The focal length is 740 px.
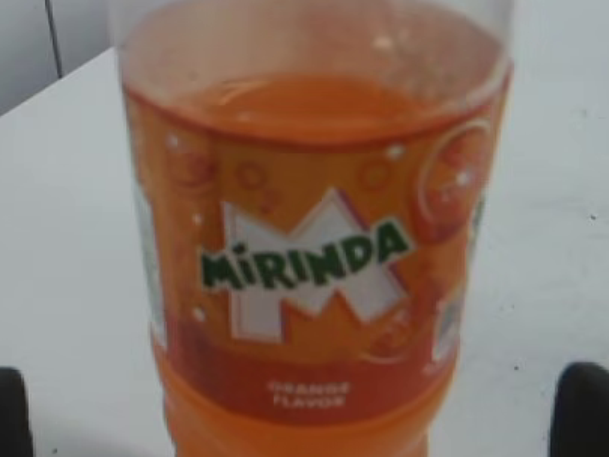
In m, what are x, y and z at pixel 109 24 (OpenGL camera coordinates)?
(-0.141, 0.147, -0.525)

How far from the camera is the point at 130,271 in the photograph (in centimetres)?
29.5

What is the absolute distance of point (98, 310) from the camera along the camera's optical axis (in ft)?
0.909

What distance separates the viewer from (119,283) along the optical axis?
0.949ft

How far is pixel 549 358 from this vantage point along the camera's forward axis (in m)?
0.265

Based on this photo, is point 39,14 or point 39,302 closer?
point 39,302

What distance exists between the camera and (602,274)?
0.992 ft

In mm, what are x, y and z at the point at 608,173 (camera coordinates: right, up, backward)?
(145, 26, -361)

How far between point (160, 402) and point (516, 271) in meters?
0.149

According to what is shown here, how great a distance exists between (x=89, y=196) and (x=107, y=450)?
139 millimetres

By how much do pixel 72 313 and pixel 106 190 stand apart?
81 mm

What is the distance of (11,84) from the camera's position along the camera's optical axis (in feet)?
1.513

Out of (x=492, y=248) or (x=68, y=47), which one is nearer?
(x=492, y=248)

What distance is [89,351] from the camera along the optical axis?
10.27 inches

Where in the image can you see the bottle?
(312, 317)

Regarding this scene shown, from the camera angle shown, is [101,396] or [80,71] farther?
[80,71]

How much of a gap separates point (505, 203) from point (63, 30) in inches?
12.69

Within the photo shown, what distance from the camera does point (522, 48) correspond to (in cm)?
48.1
